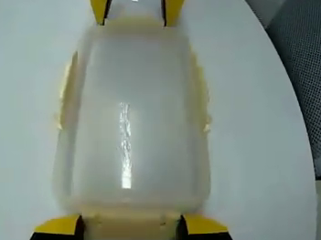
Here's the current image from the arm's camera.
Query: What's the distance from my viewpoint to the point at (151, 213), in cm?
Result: 11.4 centimeters
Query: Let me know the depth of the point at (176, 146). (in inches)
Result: 5.7 inches
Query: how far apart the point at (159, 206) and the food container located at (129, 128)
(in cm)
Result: 6.2 centimeters
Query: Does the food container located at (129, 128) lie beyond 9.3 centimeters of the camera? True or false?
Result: true
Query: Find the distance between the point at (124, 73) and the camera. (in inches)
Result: 6.6 inches
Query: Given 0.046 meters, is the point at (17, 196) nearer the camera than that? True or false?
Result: false
